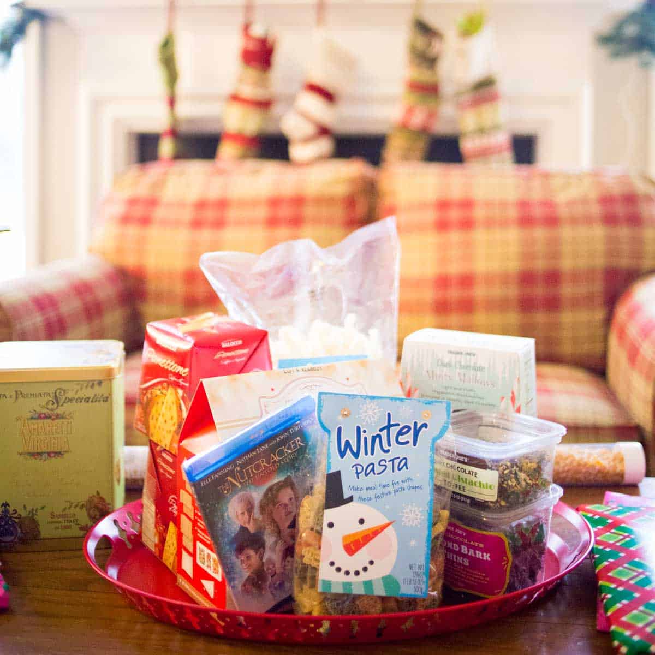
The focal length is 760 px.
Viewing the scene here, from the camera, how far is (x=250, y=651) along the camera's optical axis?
0.50m

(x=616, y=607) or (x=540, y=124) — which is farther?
(x=540, y=124)

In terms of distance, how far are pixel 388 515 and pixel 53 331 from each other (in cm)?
108

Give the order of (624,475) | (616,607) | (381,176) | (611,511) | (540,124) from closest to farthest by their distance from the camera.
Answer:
(616,607)
(611,511)
(624,475)
(381,176)
(540,124)

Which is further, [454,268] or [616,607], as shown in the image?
[454,268]

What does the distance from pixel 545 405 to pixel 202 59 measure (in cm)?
190

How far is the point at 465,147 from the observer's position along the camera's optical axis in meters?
2.53

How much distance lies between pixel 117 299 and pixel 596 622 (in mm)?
1407

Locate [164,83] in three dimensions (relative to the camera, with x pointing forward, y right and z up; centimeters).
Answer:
(254, -55, 82)

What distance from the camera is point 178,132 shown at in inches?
108

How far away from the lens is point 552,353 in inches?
67.1

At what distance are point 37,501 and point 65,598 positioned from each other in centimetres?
13

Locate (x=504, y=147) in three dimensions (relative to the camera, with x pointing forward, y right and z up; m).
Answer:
(2.48, 0.58, 0.59)

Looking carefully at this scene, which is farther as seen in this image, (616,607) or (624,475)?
(624,475)

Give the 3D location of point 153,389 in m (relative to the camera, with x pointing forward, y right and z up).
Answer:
(0.65, -0.15, -0.05)

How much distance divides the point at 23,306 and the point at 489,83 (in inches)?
67.9

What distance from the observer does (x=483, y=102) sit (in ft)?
8.14

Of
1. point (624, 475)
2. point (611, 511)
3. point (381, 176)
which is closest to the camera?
point (611, 511)

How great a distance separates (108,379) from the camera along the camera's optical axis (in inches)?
26.5

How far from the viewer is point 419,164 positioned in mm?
1959

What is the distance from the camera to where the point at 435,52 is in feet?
8.02

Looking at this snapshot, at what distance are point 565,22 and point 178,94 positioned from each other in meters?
1.36

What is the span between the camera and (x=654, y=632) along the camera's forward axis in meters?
0.49
